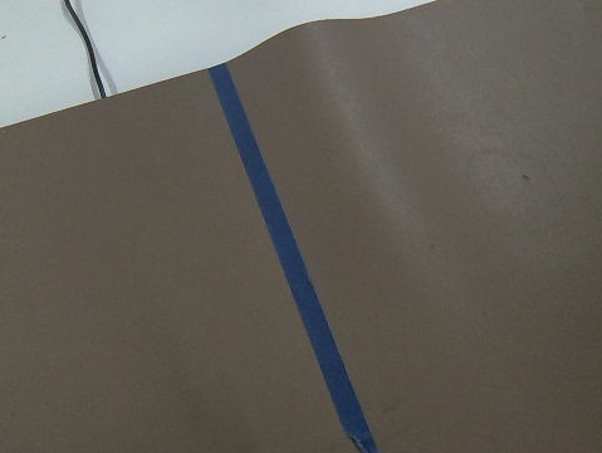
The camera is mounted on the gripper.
### Please compute the straight-line distance between the spot at pixel (233,390) and the spot at pixel (468,441).
A: 0.100 m
B: 0.024 m
C: 0.049 m
A: 0.100 m

### Does the camera see the spot at pixel (307,86) at a greater distance than the spot at pixel (468,441)?
A: No
B: Yes
B: Yes

### What's the distance from my viewpoint to the spot at pixel (338,444)?
A: 0.806 m
B: 0.238 m
C: 0.438 m
D: 0.129 m
B: 0.238 m

### Is the spot at pixel (233,390) set back farther from the camera than the spot at pixel (342,83)?
A: No
B: Yes
A: No

### What is the distance between the camera and the spot at pixel (231,438)?
A: 0.034 m
B: 0.065 m
C: 0.239 m
D: 0.124 m
C: 0.239 m

### Along the viewing direction, how far away is the spot at pixel (390,156)?
A: 0.294 m
B: 0.455 m
A: 0.294 m

